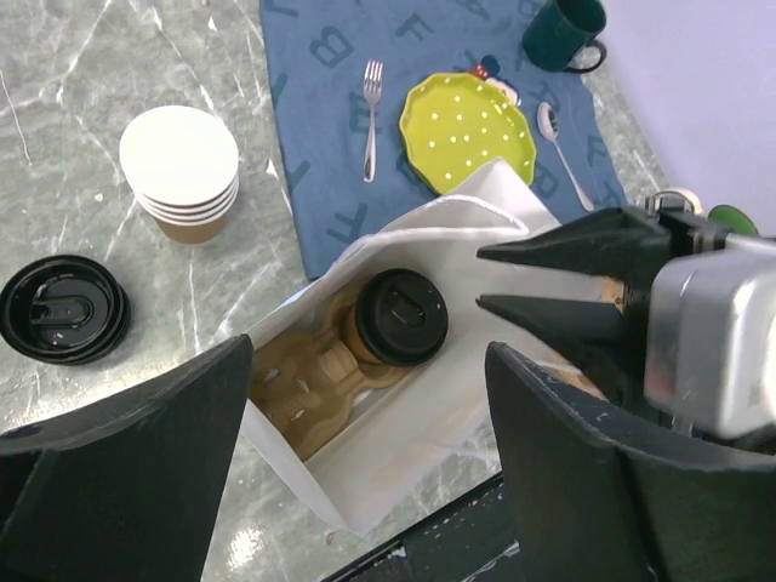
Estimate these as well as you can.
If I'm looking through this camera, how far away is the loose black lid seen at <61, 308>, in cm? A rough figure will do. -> 40
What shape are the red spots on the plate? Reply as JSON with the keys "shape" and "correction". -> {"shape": "round", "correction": "The spots on the plate are white, not red."}
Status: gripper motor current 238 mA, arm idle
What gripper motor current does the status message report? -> The status message reports a gripper motor current of 238 mA.
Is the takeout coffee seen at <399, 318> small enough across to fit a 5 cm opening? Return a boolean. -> False
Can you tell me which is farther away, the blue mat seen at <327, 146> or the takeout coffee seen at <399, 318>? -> blue mat
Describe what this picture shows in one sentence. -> A gripper is over a grey marbled surface with an open white bag holding a lidded cup and a brown carrier, near stacked paper cups, black lids and a place setting on a blue cloth.
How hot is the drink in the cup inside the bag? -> I can't tell from the photo how hot it is, or even whether there is a drink in the cup.
